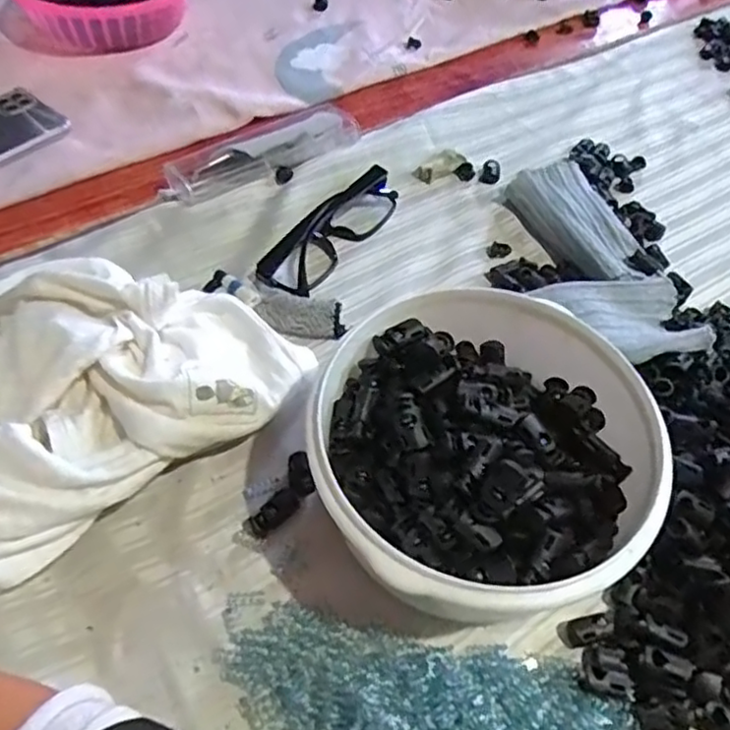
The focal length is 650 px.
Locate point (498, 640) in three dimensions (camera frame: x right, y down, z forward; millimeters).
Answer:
(63, 130, 316)

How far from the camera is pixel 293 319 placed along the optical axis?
418 millimetres

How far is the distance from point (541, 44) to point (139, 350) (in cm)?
56.6

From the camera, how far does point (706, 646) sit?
30.3 cm

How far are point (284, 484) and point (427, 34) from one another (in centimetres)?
55.1

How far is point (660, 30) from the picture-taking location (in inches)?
27.67

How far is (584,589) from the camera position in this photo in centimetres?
26.1

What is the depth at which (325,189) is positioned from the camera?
0.484 m

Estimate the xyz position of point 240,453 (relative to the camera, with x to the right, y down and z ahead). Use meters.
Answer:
(-0.071, 0.049, 0.373)

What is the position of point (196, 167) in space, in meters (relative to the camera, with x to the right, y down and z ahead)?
(-0.130, -0.152, 0.494)

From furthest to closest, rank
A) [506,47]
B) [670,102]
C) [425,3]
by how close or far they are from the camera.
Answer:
[425,3] → [506,47] → [670,102]

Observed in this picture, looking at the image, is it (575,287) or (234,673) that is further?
(575,287)

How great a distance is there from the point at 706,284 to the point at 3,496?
454 mm

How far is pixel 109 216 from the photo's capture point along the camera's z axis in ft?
1.643

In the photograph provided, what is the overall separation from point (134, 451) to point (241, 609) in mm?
94

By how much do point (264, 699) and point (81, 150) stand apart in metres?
0.460

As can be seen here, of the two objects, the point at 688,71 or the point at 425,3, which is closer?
the point at 688,71

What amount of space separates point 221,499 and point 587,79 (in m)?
0.538

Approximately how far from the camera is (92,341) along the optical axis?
0.345 metres

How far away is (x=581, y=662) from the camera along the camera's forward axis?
1.005ft

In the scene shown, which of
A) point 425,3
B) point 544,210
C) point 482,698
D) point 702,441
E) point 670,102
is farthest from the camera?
point 425,3

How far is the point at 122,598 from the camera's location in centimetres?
32.3

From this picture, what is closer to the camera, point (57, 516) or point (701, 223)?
point (57, 516)
